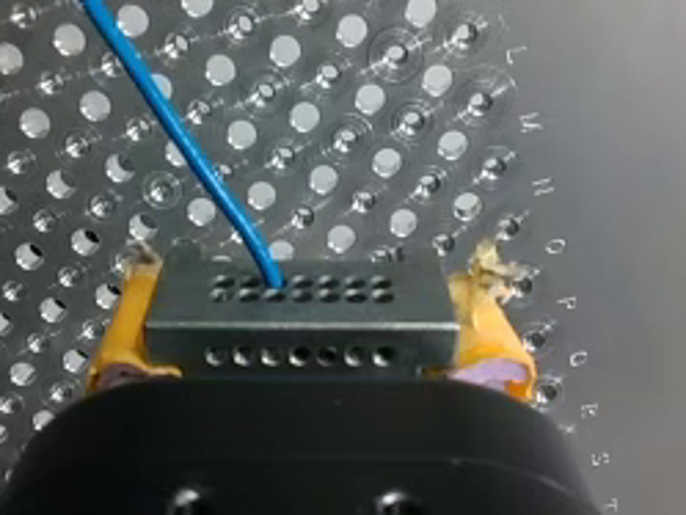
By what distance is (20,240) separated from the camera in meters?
0.265

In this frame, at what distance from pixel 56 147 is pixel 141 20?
0.049 m

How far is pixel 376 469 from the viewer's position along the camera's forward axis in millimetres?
77

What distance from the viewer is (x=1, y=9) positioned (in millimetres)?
237

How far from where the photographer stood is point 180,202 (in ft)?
0.849

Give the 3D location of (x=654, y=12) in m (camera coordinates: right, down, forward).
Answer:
(0.086, -0.068, 0.233)

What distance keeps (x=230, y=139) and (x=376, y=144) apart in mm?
45

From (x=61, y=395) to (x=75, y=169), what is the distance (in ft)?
0.278

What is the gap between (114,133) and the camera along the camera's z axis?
25.1 centimetres

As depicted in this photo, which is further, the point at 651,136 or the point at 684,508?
the point at 684,508

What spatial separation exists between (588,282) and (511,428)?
0.192 metres

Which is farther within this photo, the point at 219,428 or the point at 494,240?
the point at 494,240

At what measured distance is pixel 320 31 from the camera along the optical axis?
0.238m

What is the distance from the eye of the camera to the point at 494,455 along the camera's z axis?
80mm

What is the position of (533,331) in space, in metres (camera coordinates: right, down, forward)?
(0.062, 0.024, 0.273)

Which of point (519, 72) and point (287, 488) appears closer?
point (287, 488)

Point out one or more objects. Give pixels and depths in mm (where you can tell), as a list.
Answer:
- thin blue cable [158, 114]
- small grey connector [268, 334]: 113 mm

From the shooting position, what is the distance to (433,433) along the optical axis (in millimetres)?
82
